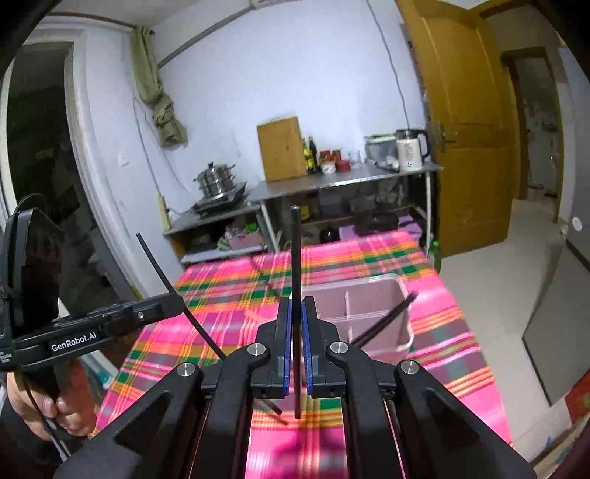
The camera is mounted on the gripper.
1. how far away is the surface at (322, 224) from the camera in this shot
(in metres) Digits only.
1.693
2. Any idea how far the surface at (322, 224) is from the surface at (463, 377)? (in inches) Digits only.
59.6
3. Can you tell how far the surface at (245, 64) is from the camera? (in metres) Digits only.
1.254
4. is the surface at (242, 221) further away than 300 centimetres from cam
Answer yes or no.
no
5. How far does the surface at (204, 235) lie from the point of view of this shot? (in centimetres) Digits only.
155.7
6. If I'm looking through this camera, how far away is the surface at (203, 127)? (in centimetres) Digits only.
150.3
